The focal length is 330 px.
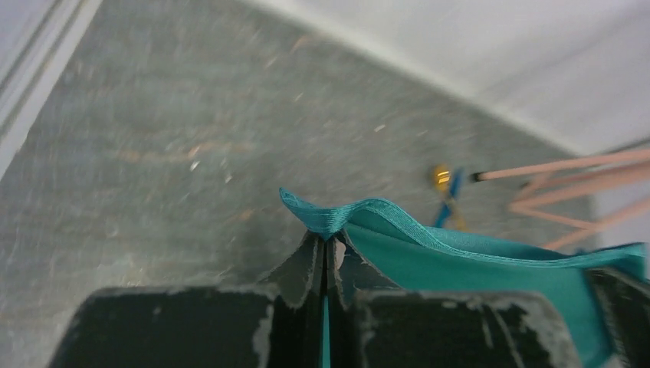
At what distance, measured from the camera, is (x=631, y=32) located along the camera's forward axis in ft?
1.83

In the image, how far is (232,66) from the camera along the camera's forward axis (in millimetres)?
520

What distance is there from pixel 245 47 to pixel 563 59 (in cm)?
58.7

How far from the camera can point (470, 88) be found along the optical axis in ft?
2.38

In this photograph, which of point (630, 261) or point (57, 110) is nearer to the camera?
point (630, 261)

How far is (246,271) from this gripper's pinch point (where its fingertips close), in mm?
324

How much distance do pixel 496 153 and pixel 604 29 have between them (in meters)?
0.28

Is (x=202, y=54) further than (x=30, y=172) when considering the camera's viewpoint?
Yes

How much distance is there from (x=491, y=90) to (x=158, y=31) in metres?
0.65

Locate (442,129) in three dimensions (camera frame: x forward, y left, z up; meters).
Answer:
(0.678, -0.230, 0.115)

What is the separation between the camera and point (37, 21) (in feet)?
1.41

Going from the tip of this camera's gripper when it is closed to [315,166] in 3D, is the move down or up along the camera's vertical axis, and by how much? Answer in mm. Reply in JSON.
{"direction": "up", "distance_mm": 48}

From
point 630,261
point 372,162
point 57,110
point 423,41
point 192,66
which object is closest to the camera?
point 630,261

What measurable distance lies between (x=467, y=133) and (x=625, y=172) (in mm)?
272

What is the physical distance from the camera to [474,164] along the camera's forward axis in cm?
68.7

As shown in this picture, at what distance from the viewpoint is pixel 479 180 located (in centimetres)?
66.0

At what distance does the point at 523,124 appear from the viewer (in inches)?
31.21

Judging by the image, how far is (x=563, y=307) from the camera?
23.3 centimetres

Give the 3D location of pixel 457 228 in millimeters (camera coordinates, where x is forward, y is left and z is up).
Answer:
(616, -238, -80)

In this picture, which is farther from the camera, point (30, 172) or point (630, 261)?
point (30, 172)

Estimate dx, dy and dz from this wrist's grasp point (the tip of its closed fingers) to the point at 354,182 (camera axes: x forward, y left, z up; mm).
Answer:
(402, -42, 24)

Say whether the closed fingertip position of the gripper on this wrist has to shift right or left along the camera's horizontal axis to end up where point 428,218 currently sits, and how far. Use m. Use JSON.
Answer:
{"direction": "right", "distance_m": 0.177}

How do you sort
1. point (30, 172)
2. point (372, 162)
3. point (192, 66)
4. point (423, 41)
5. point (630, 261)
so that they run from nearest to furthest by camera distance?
point (630, 261), point (30, 172), point (192, 66), point (372, 162), point (423, 41)

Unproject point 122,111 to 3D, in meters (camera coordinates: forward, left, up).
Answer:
(0.433, 0.274, 0.097)

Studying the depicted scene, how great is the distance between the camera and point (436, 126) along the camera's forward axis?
67.2 centimetres

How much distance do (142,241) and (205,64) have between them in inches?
10.83

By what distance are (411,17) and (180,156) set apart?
0.46 metres
